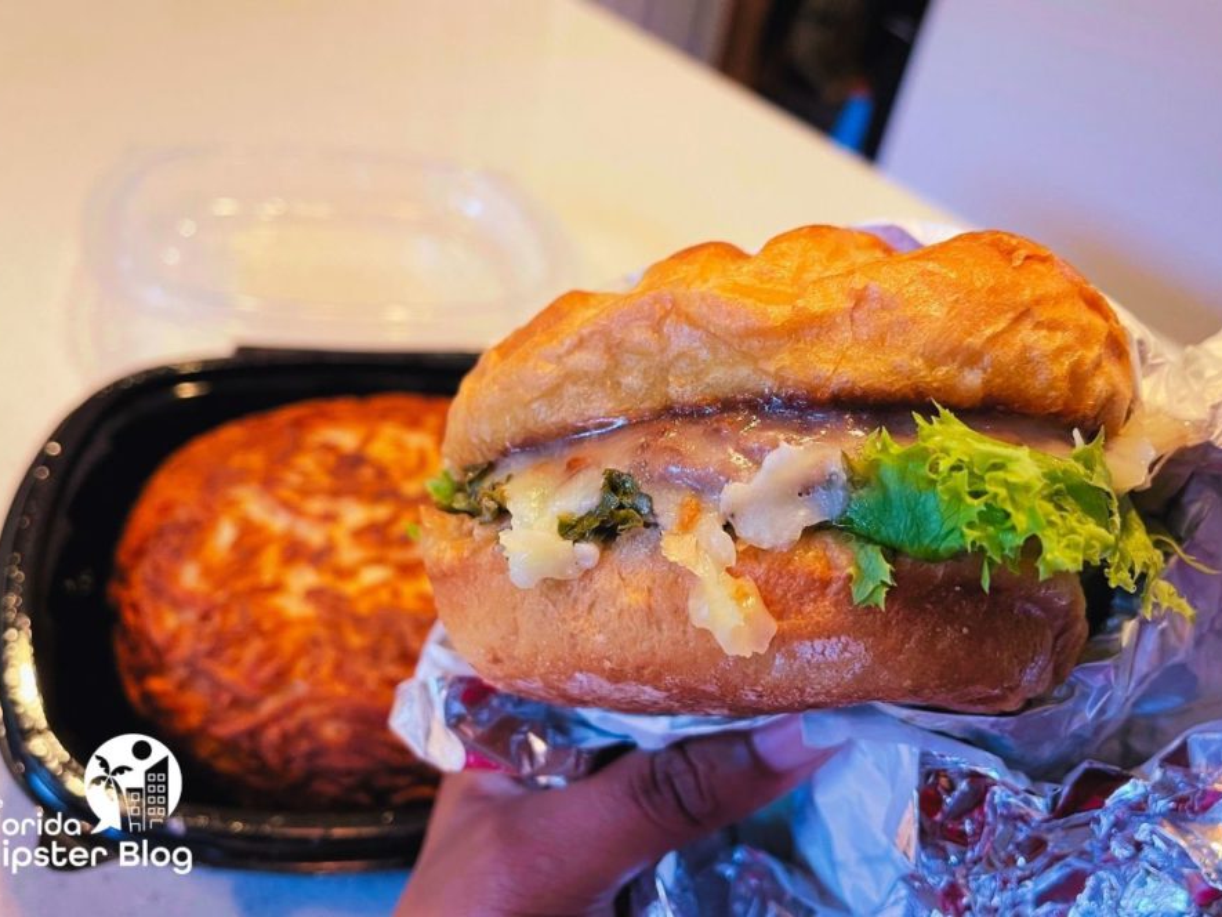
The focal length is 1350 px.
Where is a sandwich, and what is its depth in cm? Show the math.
Position in the image: (796, 481)
Edges: (421, 526), (1146, 442)
Span in the image = √((1146 − 421)² + (526 − 442)²) = 730 px
Physical span ≈ 12.9 cm
Depth = focal length × physical span ÷ span in the image = 1350 × 12.9 ÷ 730 = 23.9 cm
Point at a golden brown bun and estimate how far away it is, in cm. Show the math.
Position in the image: (811, 340)
Edges: (466, 380), (1110, 318)
Span in the image = √((1110 − 466)² + (380 − 318)²) = 647 px
Physical span ≈ 11.5 cm
Depth = focal length × physical span ÷ span in the image = 1350 × 11.5 ÷ 647 = 24.0 cm
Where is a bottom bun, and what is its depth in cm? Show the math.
Position in the image: (802, 656)
Edges: (441, 612), (1079, 645)
Span in the image = √((1079 − 441)² + (645 − 612)²) = 639 px
Physical span ≈ 11.3 cm
Depth = focal length × physical span ÷ span in the image = 1350 × 11.3 ÷ 639 = 23.9 cm
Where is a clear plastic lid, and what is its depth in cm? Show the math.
Position in the image: (308, 256)
Edges: (84, 265), (564, 247)
Span in the image = √((564 − 84)² + (265 − 247)²) = 480 px
Physical span ≈ 18.7 cm
Depth = focal length × physical span ÷ span in the image = 1350 × 18.7 ÷ 480 = 52.6 cm
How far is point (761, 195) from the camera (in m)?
0.604
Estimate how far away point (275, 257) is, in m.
0.528
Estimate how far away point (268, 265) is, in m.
0.523
